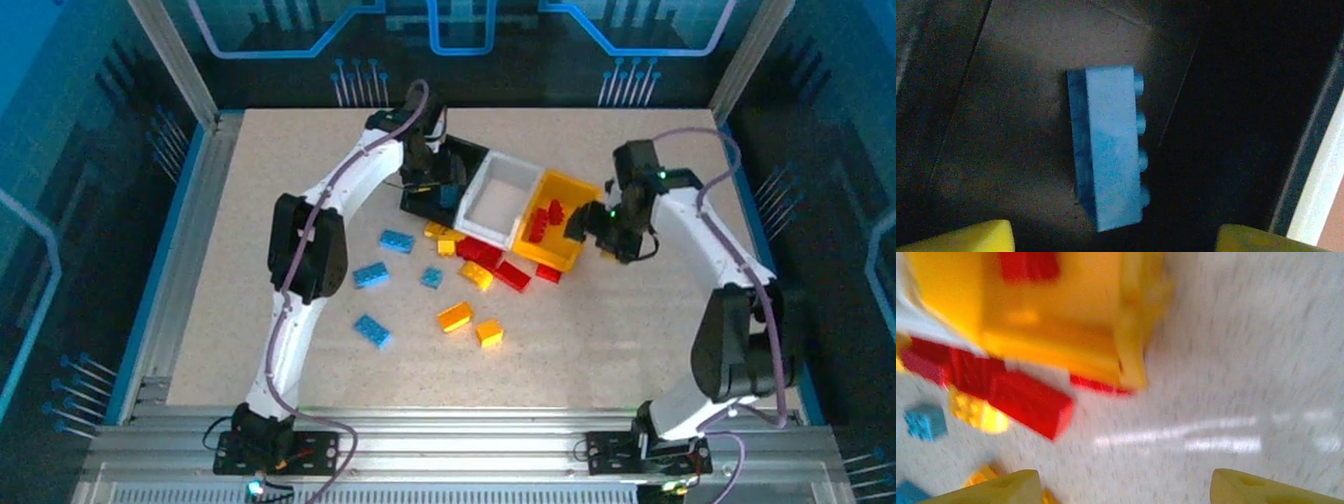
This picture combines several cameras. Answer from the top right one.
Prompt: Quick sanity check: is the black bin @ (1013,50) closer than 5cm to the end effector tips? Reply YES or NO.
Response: NO

